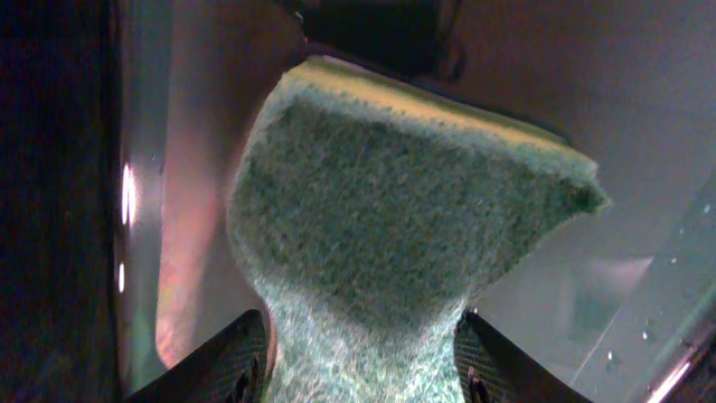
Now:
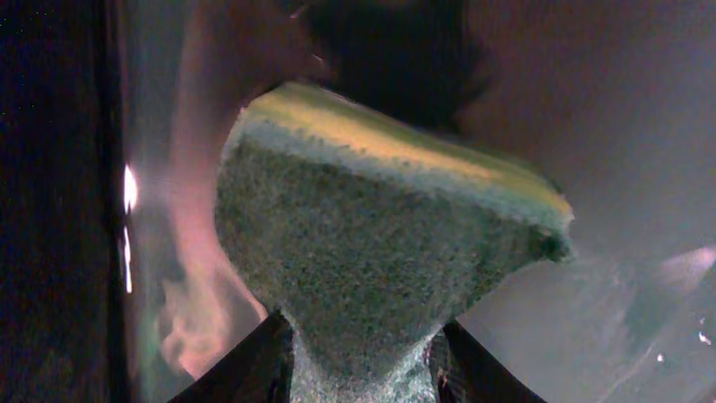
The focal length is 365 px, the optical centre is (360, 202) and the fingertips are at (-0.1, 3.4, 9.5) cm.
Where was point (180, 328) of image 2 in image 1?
[170, 330]
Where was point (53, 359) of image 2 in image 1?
[55, 360]
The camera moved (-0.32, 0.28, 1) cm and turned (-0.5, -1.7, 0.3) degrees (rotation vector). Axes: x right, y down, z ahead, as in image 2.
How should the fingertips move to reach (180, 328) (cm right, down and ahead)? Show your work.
Match in image 1: (170, 330)
Lens distortion: small
Without the rotation = (170, 330) rotated by (0.5, 1.7, -0.3) degrees = (185, 326)
Disparity in x = 185 - 180 = 5 px, too small to triangulate
Depth ≈ 10.8 cm
Right of the camera = (x - centre x) · depth / focal length = (180 - 360) · 10.8 / 365 = -5.3 cm
Down from the camera = (y - centre y) · depth / focal length = (328 - 202) · 10.8 / 365 = 3.7 cm
Offset = (right, down, depth) - fingertips = (-5.3, 3.7, 10.8) - (-0.1, 3.4, 9.5) = (-5.2, 0.3, 1.3) cm
Between the fingers? no
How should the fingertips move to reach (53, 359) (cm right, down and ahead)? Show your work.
Match in image 1: (55, 360)
Lens distortion: small
Without the rotation = (55, 360) rotated by (0.5, 1.7, -0.3) degrees = (75, 354)
Disparity in x = 75 - 53 = 22 px
Pixels from centre = 75 - 360 = -285 px
Depth = (focal length · move right - pixels from centre · move ahead) / disparity = (365 · (-0.32) - (-285) · 1) / 22 = (-116.8 - (-285)) / 22 = 168.2 / 22 = 7.6 cm
Right of the camera = (x - centre x) · depth / focal length = (53 - 360) · 7.6 / 365 = -6.4 cm
Down from the camera = (y - centre y) · depth / focal length = (359 - 202) · 7.6 / 365 = 3.3 cm
Offset = (right, down, depth) - fingertips = (-6.4, 3.3, 7.6) - (-0.1, 3.4, 9.5) = (-6.3, -0.1, -1.9) cm
Between the fingers? no
